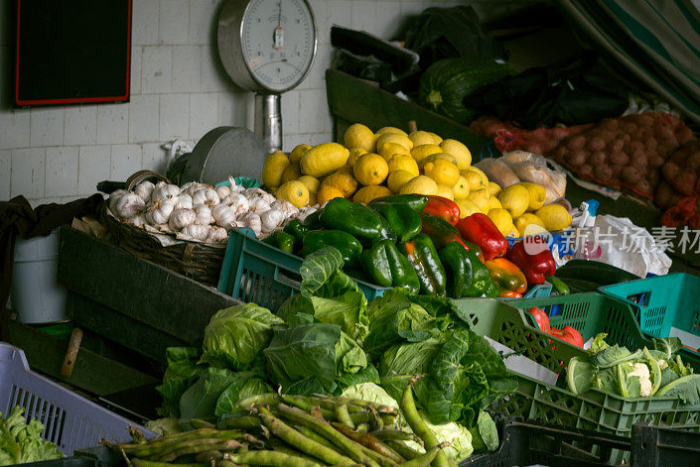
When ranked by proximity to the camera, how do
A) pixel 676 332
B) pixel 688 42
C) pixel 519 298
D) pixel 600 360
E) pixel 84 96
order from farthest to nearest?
pixel 688 42, pixel 84 96, pixel 676 332, pixel 519 298, pixel 600 360

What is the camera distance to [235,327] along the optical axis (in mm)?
2364

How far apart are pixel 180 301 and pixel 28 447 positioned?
1.08 m

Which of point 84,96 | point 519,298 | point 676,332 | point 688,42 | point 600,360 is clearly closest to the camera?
point 600,360

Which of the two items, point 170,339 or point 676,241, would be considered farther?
point 676,241

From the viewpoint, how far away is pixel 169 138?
528 cm

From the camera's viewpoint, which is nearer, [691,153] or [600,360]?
[600,360]

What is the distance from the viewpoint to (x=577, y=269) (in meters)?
3.77

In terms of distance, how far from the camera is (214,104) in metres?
5.50

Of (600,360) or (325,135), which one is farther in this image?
(325,135)

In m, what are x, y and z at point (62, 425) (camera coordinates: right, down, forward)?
(-0.84, 0.56, 2.43)

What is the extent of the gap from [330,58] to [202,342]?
3676 mm

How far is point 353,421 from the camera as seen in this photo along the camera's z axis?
186 cm

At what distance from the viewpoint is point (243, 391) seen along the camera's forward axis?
2.16 metres

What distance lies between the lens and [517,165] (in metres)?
4.83

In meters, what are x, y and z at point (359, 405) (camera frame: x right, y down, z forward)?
(0.02, 0.39, 1.90)

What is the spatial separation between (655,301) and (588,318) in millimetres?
481

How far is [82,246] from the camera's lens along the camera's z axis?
3509 millimetres

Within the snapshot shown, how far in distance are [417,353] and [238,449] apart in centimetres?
65

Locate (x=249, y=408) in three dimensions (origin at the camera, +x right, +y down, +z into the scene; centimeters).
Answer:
(-23, 40, 190)

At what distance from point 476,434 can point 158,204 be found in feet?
5.50

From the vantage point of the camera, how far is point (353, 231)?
9.75ft

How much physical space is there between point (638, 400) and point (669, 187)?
3.40 meters
